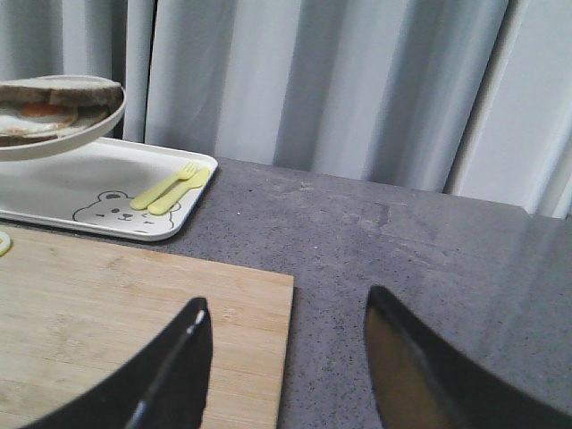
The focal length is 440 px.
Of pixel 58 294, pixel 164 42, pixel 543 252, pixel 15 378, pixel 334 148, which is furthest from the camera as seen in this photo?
pixel 334 148

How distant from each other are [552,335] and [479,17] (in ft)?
1.499

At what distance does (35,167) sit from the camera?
60.8 centimetres

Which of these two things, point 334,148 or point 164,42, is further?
point 334,148

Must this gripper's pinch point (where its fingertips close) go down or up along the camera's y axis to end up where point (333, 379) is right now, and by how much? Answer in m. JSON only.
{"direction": "down", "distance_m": 0.108}

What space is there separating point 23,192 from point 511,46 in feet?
2.260

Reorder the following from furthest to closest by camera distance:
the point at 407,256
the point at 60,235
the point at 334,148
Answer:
1. the point at 334,148
2. the point at 407,256
3. the point at 60,235

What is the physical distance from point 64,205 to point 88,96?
0.441 ft

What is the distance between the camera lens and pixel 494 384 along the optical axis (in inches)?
2.75

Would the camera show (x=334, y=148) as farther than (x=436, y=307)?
Yes

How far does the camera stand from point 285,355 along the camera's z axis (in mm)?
365

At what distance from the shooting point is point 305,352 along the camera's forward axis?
0.376m

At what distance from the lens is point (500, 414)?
0.061 meters

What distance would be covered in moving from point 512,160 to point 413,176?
154 mm

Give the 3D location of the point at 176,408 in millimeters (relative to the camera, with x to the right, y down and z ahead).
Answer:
(-19, 36, 79)

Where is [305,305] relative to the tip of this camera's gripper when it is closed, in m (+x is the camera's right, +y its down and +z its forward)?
(0.019, 0.067, 0.317)

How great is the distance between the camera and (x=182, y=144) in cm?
78.4

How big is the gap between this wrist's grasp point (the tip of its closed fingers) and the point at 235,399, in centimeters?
21.7

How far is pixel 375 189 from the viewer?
730 millimetres

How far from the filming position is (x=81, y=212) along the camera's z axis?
20.55 inches

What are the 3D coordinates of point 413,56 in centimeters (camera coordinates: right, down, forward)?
(20.3, -23.0, 69.0)

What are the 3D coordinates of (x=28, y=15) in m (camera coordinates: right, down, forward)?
(-0.410, -0.303, 0.713)

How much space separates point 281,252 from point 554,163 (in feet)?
1.562

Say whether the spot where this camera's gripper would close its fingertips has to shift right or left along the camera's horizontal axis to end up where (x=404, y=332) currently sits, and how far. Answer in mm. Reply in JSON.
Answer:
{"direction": "right", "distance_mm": 21}

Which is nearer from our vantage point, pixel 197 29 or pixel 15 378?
pixel 15 378

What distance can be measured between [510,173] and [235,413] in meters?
0.615

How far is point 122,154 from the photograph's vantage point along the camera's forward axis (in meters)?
0.695
